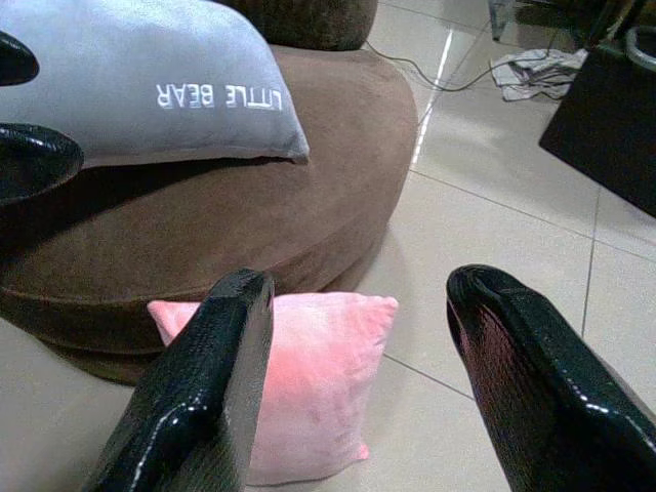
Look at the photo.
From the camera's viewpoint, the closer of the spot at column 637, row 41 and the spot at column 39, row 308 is the spot at column 39, row 308.
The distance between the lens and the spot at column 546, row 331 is 6.8 centimetres.
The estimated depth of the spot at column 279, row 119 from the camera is 51.1 centimetres.
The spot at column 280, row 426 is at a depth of 51.1 centimetres.
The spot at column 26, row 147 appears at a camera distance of 13.4 centimetres.
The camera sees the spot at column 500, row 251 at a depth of 101.6 centimetres.
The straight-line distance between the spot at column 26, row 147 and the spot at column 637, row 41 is 134.1 centimetres.
